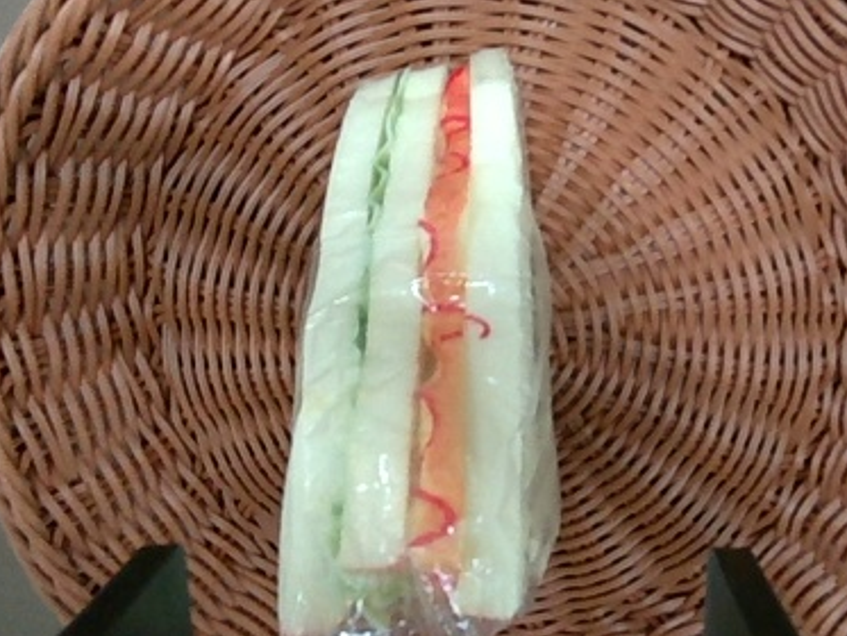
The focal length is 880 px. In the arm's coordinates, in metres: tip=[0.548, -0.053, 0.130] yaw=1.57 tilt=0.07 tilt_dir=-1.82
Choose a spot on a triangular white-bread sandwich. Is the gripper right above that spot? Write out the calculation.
Triangular white-bread sandwich: at (423, 385)
Where the gripper would land: (457, 549)
Offset right in the picture ≈ -0.009 m
Offset up in the picture ≈ 0.027 m
Picture right, in the arm's axes = (cos(yaw), sin(yaw)) = (cos(1.57), sin(1.57)) = (0.001, 1.000)
Picture up, in the arm's axes = (-sin(yaw), cos(yaw)) = (-1.000, 0.001)
Move = offset right * picture right + offset up * picture up = -0.009 * (0.001, 1.000) + 0.027 * (-1.000, 0.001) = (-0.027, -0.009) m
New position = tip + move = (0.548, -0.053) + (-0.027, -0.009) = (0.521, -0.062) m
Length of the move = sqrt((-0.027)^2 + (-0.009)^2) = 0.028 m
Lined up (within 0.02 m)? 0.028 >= 0.02, so no
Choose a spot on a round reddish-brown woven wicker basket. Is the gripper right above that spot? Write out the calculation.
Round reddish-brown woven wicker basket: at (789, 178)
Where the gripper would land: (457, 549)
Offset right in the picture ≈ 0.086 m
Offset up in the picture ≈ 0.066 m
Picture right, in the arm's axes = (cos(yaw), sin(yaw)) = (cos(1.57), sin(1.57)) = (0.001, 1.000)
Picture up, in the arm's axes = (-sin(yaw), cos(yaw)) = (-1.000, 0.001)
Move = offset right * picture right + offset up * picture up = 0.086 * (0.001, 1.000) + 0.066 * (-1.000, 0.001) = (-0.066, 0.086) m
New position = tip + move = (0.548, -0.053) + (-0.066, 0.086) = (0.482, 0.033) m
Length of the move = sqrt((-0.066)^2 + 0.086^2) = 0.108 m
Lined up (within 0.02 m)? 0.108 >= 0.02, so no
